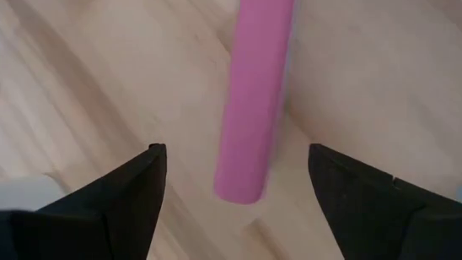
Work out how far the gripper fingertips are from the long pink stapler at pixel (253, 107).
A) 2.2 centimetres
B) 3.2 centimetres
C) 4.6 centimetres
C

